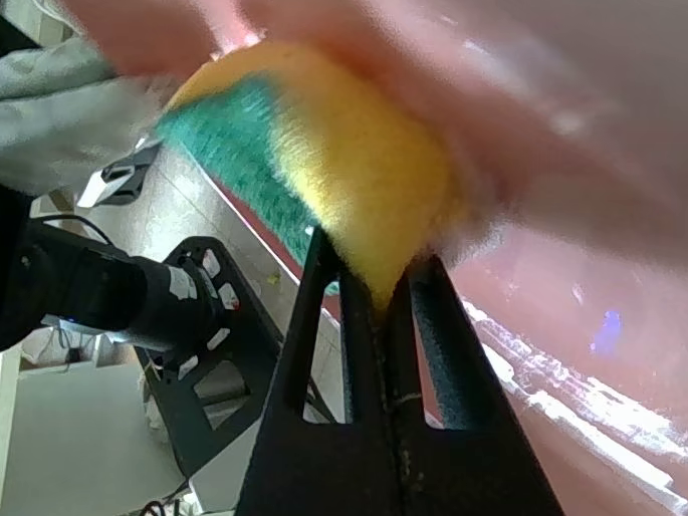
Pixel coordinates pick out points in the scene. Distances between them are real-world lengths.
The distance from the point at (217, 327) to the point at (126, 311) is 4in.
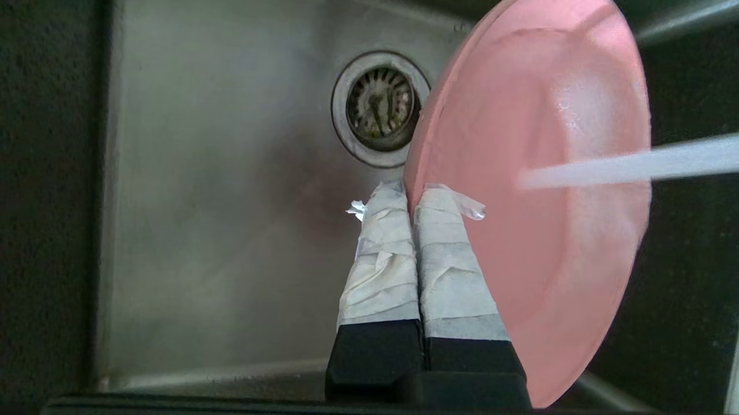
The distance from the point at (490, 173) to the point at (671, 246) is 12in.
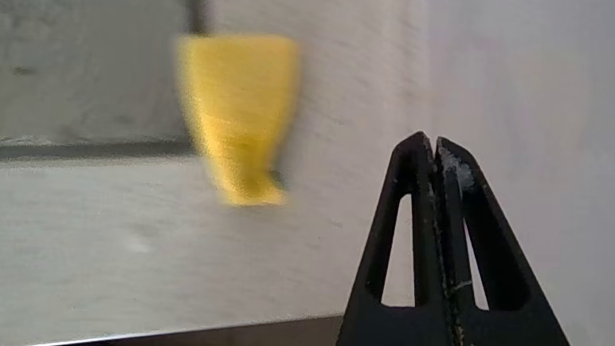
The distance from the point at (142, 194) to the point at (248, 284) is 3in.
